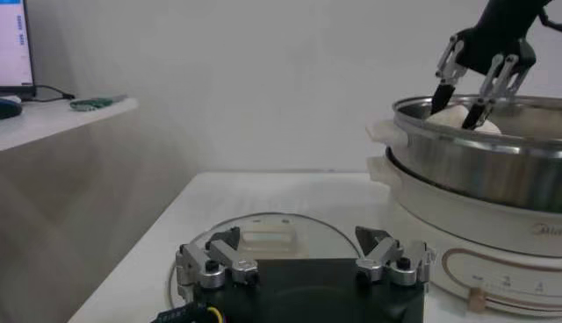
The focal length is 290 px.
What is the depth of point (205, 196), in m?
0.652
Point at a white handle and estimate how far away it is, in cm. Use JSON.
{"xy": [385, 132], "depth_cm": 38.9}
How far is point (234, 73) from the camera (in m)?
0.693
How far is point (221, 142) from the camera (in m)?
0.760
